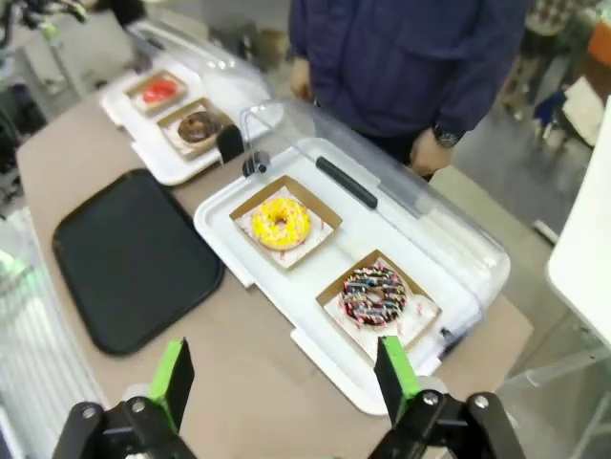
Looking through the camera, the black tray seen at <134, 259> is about 55.3 centimetres away.
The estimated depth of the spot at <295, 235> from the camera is 53.5 centimetres.
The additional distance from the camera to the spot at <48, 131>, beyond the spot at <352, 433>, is 34.4 centimetres.
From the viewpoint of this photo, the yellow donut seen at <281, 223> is 57.2 centimetres away.
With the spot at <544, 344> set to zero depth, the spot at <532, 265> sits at 22.3 centimetres.
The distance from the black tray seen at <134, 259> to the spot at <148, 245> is 3.7 centimetres.
